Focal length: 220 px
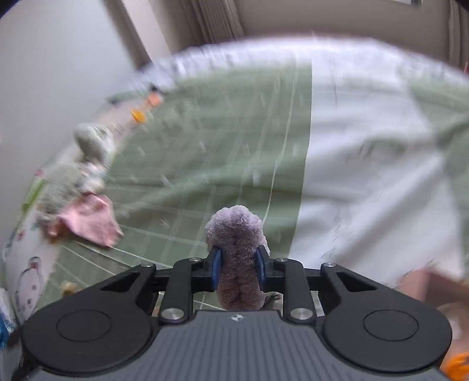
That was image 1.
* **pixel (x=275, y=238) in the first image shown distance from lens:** 30.3 cm
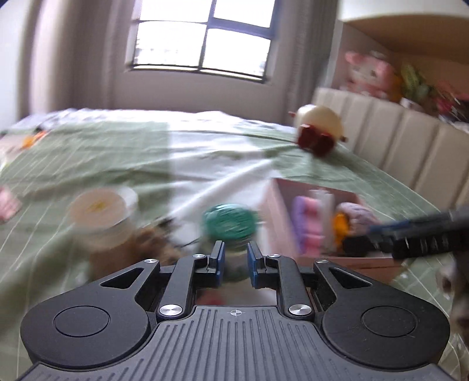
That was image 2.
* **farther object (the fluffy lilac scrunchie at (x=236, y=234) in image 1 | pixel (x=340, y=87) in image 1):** Pixel (x=340, y=87) in image 1
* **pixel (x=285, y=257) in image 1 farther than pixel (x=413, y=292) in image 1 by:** 12.4 cm
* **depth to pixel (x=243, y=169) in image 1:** 38.6 cm
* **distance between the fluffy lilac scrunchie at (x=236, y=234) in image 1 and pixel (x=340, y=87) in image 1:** 56.3 cm
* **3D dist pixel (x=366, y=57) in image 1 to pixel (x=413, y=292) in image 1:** 81.8 cm
